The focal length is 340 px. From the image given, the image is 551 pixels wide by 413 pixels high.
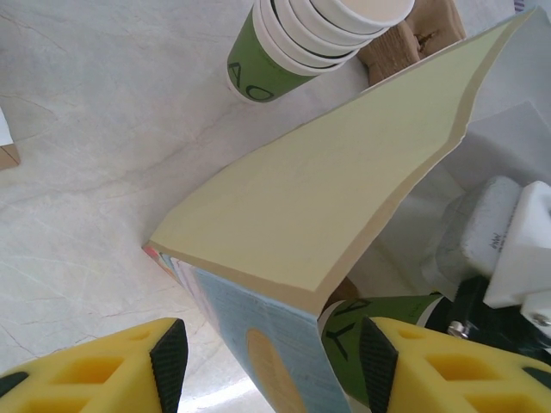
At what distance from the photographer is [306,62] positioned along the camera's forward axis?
9.85 inches

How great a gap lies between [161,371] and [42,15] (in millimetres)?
323

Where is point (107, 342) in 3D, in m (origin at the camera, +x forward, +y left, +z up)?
(0.074, 0.036, -0.030)

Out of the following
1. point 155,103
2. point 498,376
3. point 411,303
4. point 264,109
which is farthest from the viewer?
point 264,109

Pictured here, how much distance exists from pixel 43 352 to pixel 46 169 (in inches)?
5.53

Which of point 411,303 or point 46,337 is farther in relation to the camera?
point 46,337

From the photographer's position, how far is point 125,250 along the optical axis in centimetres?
28.6

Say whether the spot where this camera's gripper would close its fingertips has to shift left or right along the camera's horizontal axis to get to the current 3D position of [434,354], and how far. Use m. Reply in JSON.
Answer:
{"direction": "right", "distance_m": 0.033}

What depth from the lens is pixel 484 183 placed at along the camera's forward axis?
112 millimetres

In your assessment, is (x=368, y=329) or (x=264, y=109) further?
(x=264, y=109)

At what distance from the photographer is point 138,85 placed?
304 mm

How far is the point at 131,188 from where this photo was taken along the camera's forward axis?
293 mm

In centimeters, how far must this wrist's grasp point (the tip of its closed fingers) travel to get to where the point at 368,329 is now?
2.5

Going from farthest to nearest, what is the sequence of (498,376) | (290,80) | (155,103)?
(155,103) > (290,80) > (498,376)

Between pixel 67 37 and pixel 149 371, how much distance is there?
1.026 feet

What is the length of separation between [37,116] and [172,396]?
272mm

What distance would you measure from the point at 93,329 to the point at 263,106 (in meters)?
0.26

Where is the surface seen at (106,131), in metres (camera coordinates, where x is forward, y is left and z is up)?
(0.288, 0.141, 0.066)

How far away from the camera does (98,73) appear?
0.29 m

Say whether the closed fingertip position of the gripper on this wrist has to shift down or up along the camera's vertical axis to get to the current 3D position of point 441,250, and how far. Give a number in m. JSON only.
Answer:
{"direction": "up", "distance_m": 0.022}

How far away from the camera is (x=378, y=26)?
0.21 m

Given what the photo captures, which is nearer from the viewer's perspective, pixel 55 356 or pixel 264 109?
pixel 55 356

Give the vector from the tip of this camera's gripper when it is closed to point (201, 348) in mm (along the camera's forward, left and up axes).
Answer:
(215, 64, -93)

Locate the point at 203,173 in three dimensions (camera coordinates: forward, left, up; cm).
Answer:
(32.4, 6.4, 3.3)

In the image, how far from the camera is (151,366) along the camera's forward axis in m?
0.07

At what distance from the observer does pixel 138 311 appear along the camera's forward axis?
0.29 m

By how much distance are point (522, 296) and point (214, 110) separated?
0.30 m
